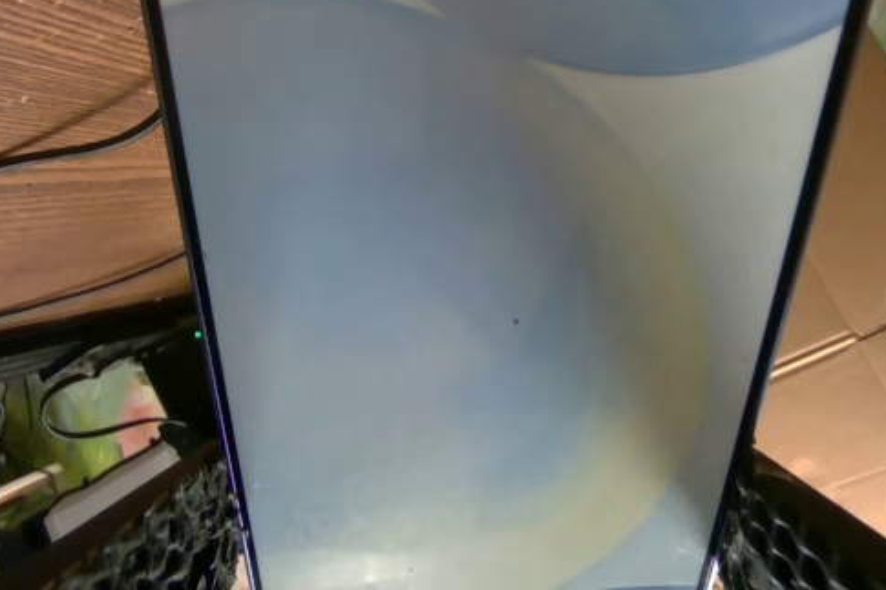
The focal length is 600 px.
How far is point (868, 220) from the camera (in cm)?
83.4
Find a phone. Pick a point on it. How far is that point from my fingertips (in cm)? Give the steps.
Where the fingertips would meet: pixel (485, 472), depth ≈ 9.5 cm
Phone: pixel (499, 121), depth ≈ 6.9 cm
Forward = object depth - fingertip depth = 6.9 - 9.5 = -2.6 cm
Right of the fingertips ≈ 0.2 cm
Down from the fingertips ≈ -5.0 cm
Straight-line distance = sqrt(forward^2 + right^2 + down^2) = sqrt((-2.6)^2 + 0.2^2 + (-5.0)^2) = 5.6 cm
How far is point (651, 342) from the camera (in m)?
0.078
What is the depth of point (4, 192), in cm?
24.2
